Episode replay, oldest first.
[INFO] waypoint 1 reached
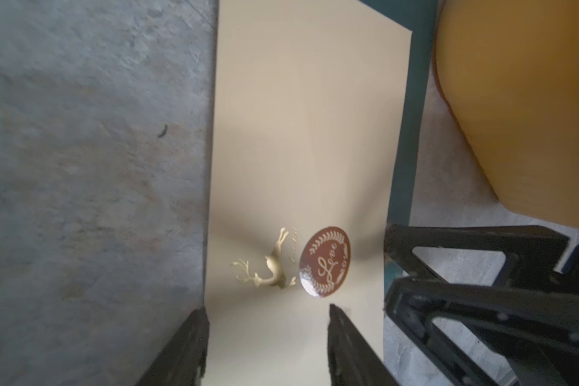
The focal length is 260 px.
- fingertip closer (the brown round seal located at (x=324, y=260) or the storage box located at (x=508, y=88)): brown round seal
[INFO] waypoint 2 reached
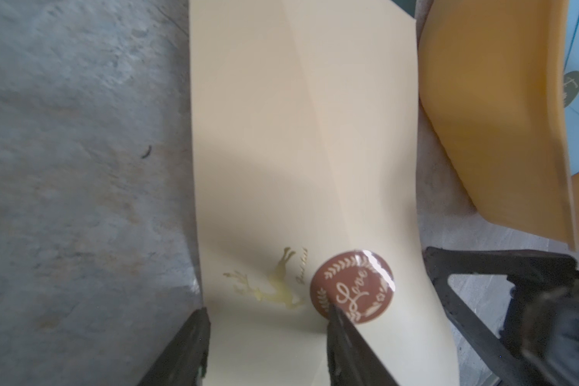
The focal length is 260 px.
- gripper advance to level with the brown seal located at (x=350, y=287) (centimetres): 0.9
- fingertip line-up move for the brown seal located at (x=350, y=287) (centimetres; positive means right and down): (3.2, -0.2)
